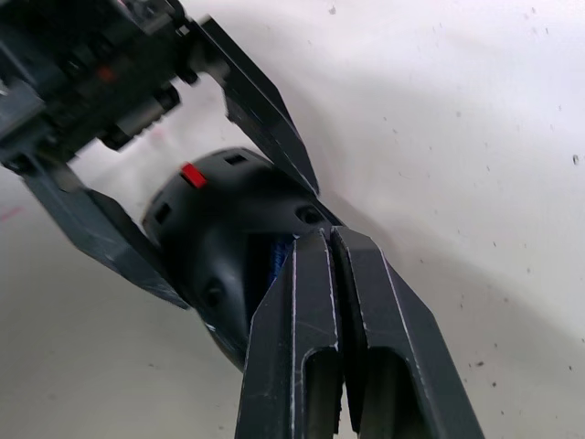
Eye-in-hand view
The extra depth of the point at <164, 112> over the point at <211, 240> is 3.4 centimetres.
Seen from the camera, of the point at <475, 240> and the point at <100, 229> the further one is the point at <475, 240>.
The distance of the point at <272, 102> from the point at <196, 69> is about 4.1 centimetres.
